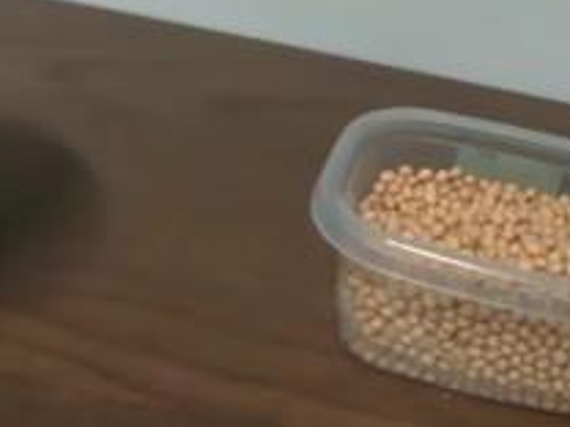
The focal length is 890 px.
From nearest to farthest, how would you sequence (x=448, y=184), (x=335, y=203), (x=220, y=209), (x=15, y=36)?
(x=335, y=203) → (x=448, y=184) → (x=220, y=209) → (x=15, y=36)

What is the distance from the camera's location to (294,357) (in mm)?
360

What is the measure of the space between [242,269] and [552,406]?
0.148 m

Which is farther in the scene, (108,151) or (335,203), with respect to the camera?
(108,151)

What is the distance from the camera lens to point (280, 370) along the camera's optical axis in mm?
353

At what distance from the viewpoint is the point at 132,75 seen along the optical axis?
0.560 meters

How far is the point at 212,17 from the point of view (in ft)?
2.063

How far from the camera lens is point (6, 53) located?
56.6 centimetres

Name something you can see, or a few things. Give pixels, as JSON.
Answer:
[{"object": "clear plastic tub", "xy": [527, 266]}]

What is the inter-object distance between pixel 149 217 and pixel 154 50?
0.197 metres

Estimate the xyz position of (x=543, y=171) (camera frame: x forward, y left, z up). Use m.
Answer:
(0.385, -0.116, 0.019)

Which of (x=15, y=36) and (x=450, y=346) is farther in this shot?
(x=15, y=36)

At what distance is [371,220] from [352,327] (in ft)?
0.145

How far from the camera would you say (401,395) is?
0.346m

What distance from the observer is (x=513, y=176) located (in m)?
0.388

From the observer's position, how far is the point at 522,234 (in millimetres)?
353

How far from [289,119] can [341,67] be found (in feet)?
0.311

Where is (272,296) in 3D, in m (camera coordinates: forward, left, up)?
(0.390, 0.004, -0.036)
